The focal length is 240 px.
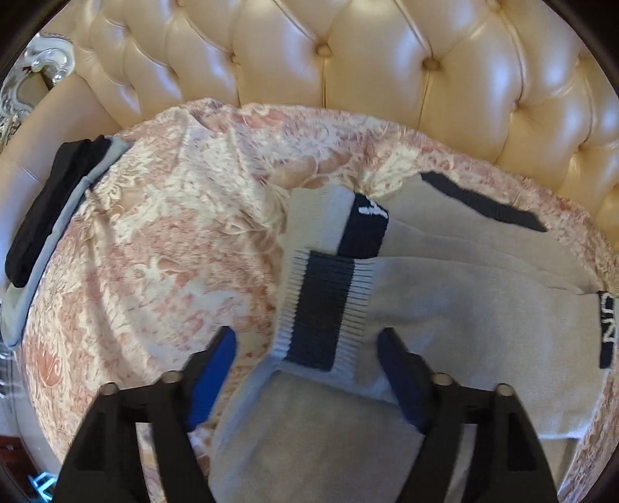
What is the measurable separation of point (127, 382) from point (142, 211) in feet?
0.525

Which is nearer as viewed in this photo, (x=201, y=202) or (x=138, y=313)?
(x=138, y=313)

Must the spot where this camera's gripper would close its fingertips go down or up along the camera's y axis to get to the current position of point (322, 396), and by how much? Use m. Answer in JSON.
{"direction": "down", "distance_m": 0.037}

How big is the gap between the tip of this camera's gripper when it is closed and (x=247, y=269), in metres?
0.063

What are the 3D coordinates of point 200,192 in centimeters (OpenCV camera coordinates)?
(-9.6, -6.8, 19.6)

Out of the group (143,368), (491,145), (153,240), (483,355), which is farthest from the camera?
(491,145)

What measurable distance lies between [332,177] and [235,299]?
0.130 m

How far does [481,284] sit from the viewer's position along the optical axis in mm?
124

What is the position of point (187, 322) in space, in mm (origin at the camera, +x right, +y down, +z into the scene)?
(-83, 39, 150)

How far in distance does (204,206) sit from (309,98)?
220mm

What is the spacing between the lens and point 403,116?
0.814 feet

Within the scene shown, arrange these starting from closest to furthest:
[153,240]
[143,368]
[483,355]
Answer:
[483,355] → [143,368] → [153,240]

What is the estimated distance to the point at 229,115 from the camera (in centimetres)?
26.7

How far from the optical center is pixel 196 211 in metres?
0.187

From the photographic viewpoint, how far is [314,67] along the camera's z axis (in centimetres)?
22.7

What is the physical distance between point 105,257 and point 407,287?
261 mm

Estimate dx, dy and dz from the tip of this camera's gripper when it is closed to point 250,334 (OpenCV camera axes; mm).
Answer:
(-36, 6, 16)

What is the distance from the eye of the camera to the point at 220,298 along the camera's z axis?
15.6 cm

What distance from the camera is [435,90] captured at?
0.647ft

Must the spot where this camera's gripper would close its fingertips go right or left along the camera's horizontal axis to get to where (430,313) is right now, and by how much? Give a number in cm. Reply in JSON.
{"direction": "right", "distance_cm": 7.0}

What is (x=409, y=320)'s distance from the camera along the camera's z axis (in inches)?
4.88

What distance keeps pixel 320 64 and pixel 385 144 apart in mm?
138

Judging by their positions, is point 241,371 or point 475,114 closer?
point 241,371

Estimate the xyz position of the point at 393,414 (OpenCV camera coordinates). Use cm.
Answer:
(5.0, 8.4, 11.2)

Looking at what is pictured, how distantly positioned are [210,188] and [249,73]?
213 mm

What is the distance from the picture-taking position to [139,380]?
130 millimetres

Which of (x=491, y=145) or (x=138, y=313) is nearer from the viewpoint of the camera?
(x=138, y=313)
